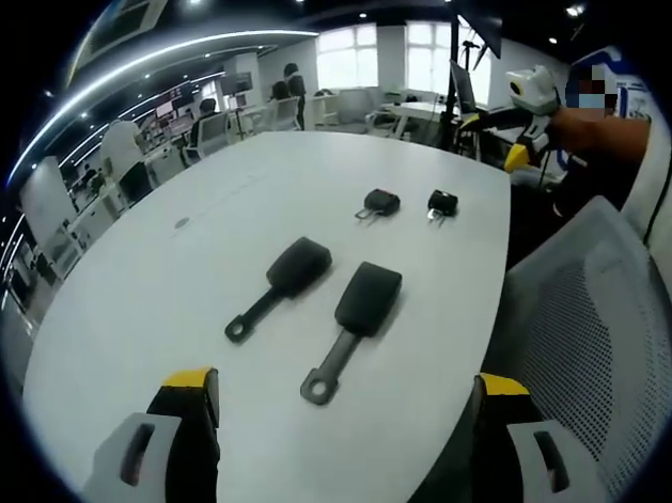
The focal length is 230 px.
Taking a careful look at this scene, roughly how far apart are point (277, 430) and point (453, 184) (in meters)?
0.530

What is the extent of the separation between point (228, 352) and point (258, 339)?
38 mm

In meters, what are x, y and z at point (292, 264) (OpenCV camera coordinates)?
(-0.050, 0.014, 0.256)

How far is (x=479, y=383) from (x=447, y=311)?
0.153 metres

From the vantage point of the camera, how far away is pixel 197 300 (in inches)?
10.08

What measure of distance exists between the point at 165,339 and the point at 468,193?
1.913 ft

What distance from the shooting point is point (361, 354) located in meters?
0.199

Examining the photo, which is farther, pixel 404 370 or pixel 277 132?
pixel 277 132

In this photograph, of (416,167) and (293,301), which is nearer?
(293,301)

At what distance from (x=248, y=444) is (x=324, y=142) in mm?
794

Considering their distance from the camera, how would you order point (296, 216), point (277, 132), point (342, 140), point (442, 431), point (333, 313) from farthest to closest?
point (277, 132) → point (342, 140) → point (296, 216) → point (333, 313) → point (442, 431)

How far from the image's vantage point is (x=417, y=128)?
79.37 inches

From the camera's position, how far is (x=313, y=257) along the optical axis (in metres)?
0.262

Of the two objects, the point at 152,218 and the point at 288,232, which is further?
the point at 152,218

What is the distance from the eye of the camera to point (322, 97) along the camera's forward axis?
2795 mm

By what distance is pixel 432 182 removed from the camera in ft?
1.479

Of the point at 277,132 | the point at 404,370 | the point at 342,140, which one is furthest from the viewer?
the point at 277,132

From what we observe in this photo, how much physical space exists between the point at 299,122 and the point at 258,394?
2832 mm

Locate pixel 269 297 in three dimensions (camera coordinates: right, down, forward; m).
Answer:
(-0.076, 0.052, 0.249)

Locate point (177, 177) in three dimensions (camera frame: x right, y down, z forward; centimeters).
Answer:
(-61.6, -29.8, 69.6)

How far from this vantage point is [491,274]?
25.3 centimetres

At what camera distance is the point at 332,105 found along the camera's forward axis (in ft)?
9.335

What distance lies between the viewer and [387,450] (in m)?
0.128
